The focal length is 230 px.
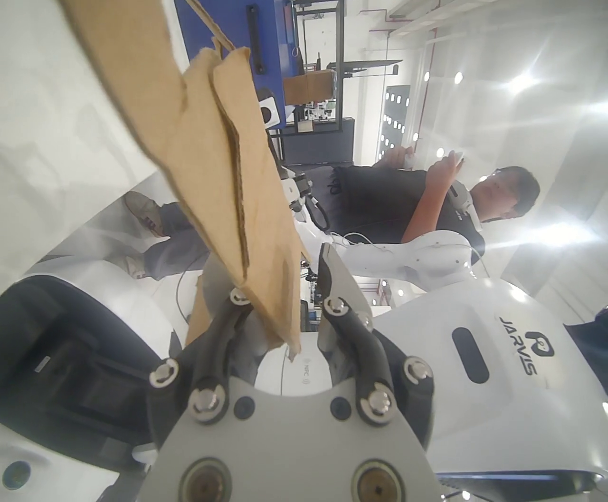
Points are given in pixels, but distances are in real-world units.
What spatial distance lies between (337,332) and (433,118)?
757.4 cm

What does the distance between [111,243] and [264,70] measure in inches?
37.04

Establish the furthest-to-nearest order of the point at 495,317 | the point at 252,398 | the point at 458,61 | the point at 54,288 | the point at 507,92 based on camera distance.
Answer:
the point at 458,61 → the point at 507,92 → the point at 54,288 → the point at 495,317 → the point at 252,398

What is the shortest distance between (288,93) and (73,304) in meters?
0.92

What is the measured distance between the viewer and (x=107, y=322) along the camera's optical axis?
61.2 centimetres

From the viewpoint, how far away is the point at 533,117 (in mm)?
3731

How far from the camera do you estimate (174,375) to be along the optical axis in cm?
6.8

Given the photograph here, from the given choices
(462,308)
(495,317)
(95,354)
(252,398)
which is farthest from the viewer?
(95,354)

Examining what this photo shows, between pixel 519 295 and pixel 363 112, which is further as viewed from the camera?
pixel 363 112

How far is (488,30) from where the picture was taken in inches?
158.09

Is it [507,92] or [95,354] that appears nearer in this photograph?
[95,354]

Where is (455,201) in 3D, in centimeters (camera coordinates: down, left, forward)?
(-17.2, -56.5, 78.3)

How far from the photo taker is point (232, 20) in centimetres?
50.2

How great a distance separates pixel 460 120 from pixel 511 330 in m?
6.81

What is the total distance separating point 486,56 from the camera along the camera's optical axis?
421.4 centimetres

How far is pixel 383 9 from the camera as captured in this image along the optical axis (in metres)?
4.99

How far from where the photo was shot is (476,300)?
1.063 ft

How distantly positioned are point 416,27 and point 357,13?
146.1 cm

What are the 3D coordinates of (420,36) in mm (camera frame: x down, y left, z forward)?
(-5281, -3087, 5193)

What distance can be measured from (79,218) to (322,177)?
82.6cm

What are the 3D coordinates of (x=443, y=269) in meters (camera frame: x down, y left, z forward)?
(0.037, -0.297, 0.447)

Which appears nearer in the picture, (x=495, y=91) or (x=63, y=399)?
(x=63, y=399)

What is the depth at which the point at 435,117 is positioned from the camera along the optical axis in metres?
5.70
